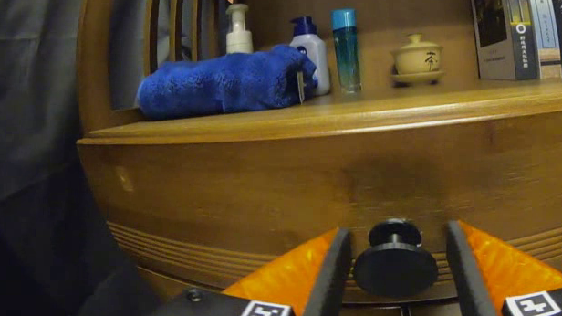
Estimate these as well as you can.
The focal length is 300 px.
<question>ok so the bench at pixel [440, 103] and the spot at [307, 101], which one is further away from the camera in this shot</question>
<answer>The spot at [307, 101].</answer>
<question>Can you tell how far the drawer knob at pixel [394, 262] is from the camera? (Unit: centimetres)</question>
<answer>12.5 cm.</answer>
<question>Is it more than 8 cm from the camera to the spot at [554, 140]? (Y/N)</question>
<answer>Y.</answer>
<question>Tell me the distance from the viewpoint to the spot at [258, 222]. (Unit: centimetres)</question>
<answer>19.2 cm.</answer>
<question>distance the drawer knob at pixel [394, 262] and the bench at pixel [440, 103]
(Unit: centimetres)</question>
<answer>10.0 cm.</answer>
